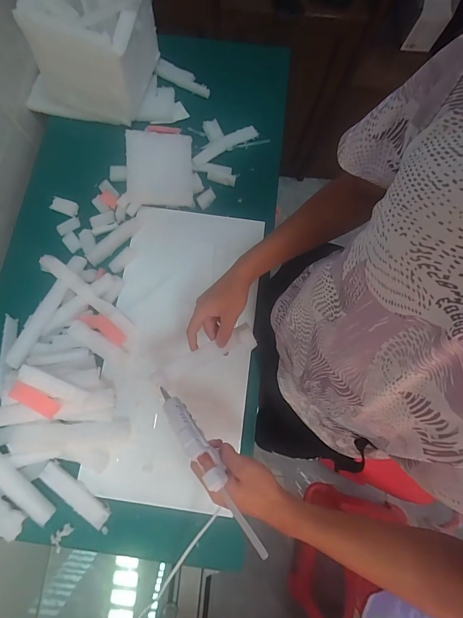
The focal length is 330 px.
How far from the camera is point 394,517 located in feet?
4.250

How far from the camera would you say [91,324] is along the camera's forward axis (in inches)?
27.09

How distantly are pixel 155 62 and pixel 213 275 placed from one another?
0.571 meters

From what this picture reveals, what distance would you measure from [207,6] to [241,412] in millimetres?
1076

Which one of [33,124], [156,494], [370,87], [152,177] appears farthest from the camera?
[370,87]

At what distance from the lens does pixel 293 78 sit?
3.342 ft

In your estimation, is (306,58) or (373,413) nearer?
(373,413)

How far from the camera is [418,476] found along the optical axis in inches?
15.14

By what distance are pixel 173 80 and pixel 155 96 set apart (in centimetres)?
7.6

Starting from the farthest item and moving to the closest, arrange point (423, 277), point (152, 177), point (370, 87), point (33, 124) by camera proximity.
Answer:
point (370, 87), point (33, 124), point (152, 177), point (423, 277)

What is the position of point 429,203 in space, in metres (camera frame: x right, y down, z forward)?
(0.136, -0.075, 0.228)

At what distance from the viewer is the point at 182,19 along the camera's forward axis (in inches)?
35.54

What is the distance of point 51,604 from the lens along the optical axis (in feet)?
4.353

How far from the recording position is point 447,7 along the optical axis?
92.5cm

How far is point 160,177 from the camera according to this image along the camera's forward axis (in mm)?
740

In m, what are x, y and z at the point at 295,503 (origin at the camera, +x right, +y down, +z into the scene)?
(0.074, 0.225, 0.428)

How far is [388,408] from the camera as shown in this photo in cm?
34.3

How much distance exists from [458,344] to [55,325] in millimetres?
684

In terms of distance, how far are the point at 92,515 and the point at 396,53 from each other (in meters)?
1.531

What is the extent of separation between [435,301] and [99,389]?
1.874 feet

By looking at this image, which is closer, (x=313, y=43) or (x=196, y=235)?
(x=196, y=235)

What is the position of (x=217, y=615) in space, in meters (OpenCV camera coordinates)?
(-0.061, 1.103, 1.353)

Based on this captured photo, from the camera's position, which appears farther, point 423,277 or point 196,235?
point 196,235
